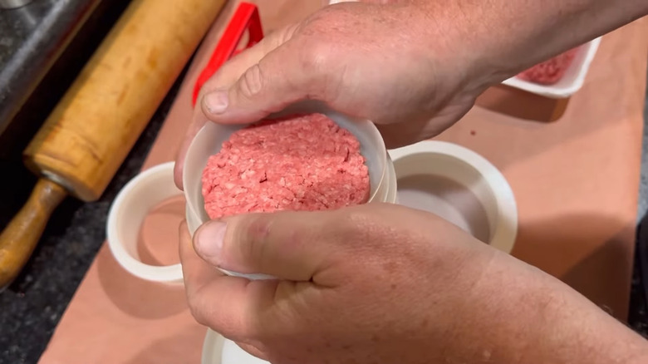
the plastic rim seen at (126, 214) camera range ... 22.6in
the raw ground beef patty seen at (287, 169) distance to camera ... 17.0in
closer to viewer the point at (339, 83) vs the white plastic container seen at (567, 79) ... The point at (339, 83)
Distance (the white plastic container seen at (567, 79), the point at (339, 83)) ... 8.7in
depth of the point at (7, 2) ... 21.8in
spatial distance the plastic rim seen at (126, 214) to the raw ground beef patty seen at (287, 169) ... 7.4in
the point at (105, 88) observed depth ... 23.8in
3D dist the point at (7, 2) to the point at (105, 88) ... 3.6in
